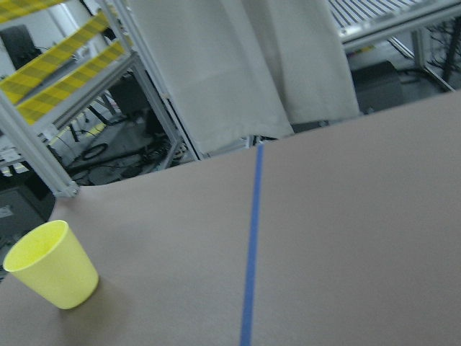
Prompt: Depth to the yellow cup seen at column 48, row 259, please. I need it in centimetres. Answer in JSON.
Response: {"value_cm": 38.0}

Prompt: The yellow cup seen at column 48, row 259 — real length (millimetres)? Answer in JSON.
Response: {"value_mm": 115}

